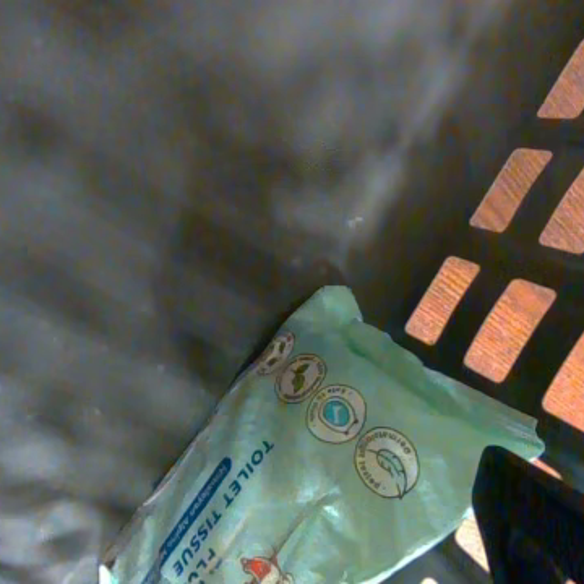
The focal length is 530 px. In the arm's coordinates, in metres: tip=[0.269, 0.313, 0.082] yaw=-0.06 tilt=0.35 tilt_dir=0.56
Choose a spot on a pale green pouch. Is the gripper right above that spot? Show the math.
Pale green pouch: at (317, 487)
Going straight down, the gripper lands at: (170, 351)
Error right in the picture ≈ 0.024 m
Error up in the picture ≈ -0.016 m
Picture right, in the arm's axes = (cos(yaw), sin(yaw)) = (cos(-0.06), sin(-0.06)) = (0.998, -0.060)
Picture up, in the arm's axes = (-sin(yaw), cos(yaw)) = (0.060, 0.998)
Move = error right × picture right + error up × picture up = 0.024 × (0.998, -0.060) + (-0.016) × (0.060, 0.998) = (0.023, -0.017) m
Target = tip + move = (0.269, 0.313) + (0.023, -0.017) = (0.292, 0.296) m
Distance to move = √(0.023² + (-0.017)²) = 0.029 m
Lined up (within 0.02 m)? 0.029 ≥ 0.02, so no
